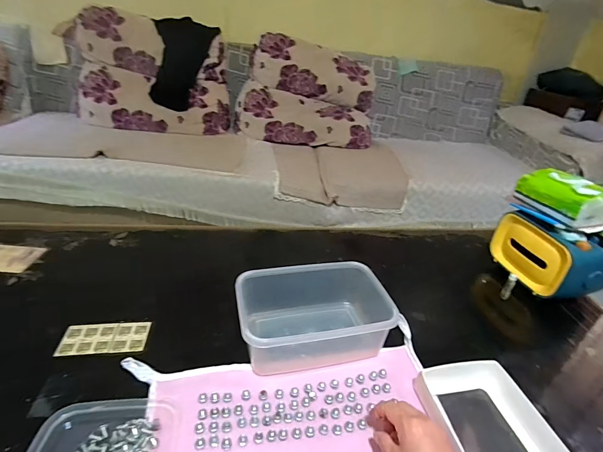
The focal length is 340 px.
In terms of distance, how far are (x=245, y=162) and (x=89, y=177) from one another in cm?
56.3

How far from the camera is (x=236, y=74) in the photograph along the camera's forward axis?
1755 millimetres

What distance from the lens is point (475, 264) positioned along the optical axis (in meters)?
0.890

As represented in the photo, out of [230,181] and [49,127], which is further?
[49,127]

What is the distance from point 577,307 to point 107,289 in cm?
99.0

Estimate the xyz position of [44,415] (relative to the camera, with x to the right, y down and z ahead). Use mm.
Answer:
(-330, 244, 439)

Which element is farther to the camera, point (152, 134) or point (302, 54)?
point (302, 54)

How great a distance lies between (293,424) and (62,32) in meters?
1.950

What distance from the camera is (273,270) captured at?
606 millimetres

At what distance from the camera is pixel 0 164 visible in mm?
1143

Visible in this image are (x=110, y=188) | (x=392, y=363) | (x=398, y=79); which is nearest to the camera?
(x=392, y=363)

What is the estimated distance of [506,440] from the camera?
1.487 ft

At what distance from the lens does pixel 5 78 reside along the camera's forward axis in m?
1.476

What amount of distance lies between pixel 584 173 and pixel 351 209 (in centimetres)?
108.7

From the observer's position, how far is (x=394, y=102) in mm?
1990

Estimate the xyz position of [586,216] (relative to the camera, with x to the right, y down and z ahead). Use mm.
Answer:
(538, -18, 633)

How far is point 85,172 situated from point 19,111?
750 millimetres

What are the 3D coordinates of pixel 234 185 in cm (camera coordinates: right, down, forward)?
(-25.0, -15.2, 126.5)

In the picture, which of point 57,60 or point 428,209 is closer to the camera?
point 428,209

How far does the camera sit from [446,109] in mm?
2073

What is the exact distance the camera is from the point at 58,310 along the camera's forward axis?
0.665m

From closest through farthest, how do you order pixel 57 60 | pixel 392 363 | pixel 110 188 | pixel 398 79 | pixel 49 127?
1. pixel 392 363
2. pixel 110 188
3. pixel 49 127
4. pixel 57 60
5. pixel 398 79

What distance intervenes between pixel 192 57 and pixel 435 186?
4.089 feet
